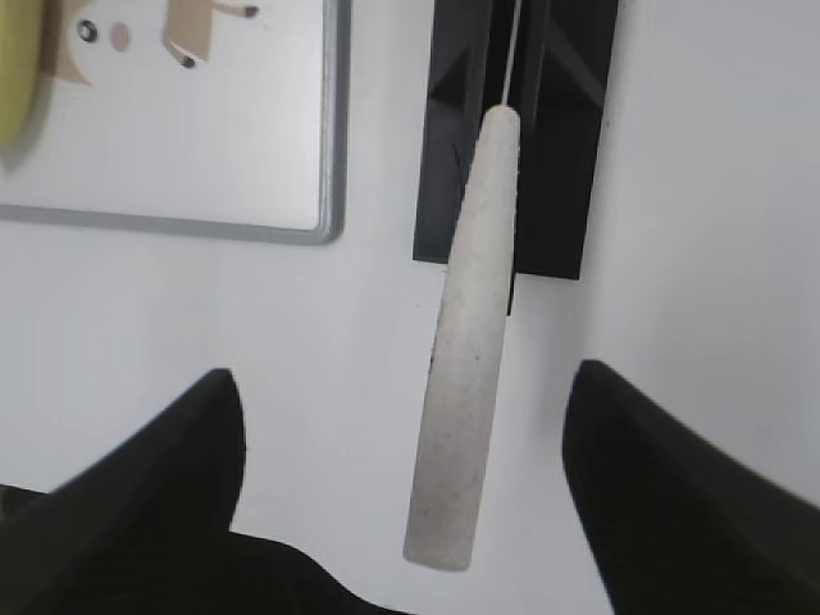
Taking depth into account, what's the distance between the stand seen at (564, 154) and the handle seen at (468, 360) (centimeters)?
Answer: About 15.0 cm.
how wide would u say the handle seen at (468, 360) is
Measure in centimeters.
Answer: About 1.8 cm.
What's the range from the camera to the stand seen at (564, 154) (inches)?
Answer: About 11.1 in.
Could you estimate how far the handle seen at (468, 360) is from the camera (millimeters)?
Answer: About 166 mm.
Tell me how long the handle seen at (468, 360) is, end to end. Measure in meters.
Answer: About 0.127 m.
